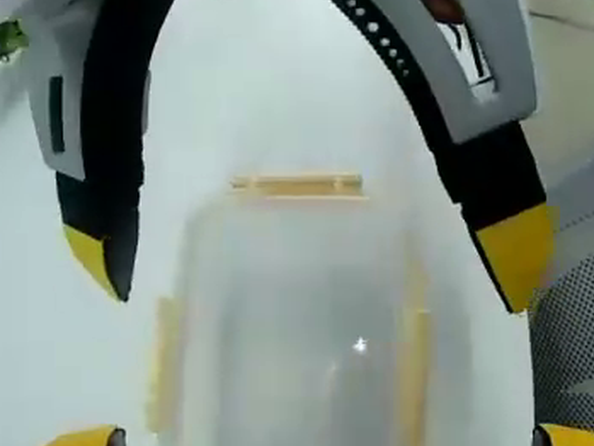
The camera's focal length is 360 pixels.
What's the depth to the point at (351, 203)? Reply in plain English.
9 inches.
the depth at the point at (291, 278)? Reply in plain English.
The depth is 9 inches.
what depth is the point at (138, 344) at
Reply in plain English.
Estimated at 9 inches.
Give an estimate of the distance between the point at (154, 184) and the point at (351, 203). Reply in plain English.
I'd say 6 inches.
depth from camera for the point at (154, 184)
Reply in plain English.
Estimated at 11 inches.
